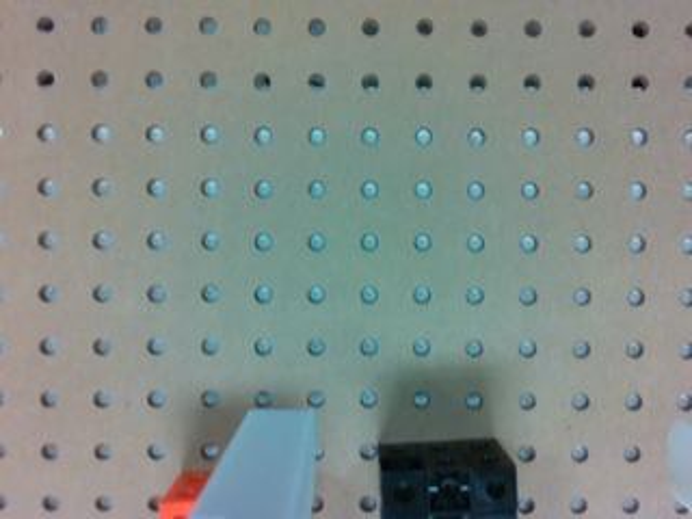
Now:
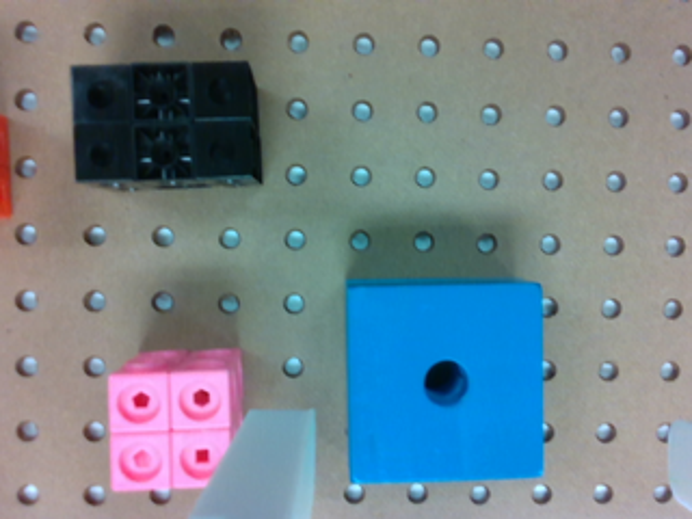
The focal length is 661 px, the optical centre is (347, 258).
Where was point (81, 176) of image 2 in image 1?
out of view
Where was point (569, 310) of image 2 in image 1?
out of view
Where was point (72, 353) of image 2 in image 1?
out of view
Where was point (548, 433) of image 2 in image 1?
out of view
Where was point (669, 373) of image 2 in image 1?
out of view
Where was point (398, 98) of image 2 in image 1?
[610, 445]
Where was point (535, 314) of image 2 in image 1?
out of view
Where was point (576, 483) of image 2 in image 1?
out of view
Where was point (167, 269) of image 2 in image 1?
out of view
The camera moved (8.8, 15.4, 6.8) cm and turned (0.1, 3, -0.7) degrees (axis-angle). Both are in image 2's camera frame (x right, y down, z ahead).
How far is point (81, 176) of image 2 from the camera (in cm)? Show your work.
Match in image 1: out of view, so can't triangulate
Depth by eye: about 21.6 cm
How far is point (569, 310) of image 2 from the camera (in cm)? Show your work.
Match in image 1: out of view, so can't triangulate
Depth by eye: about 26.6 cm
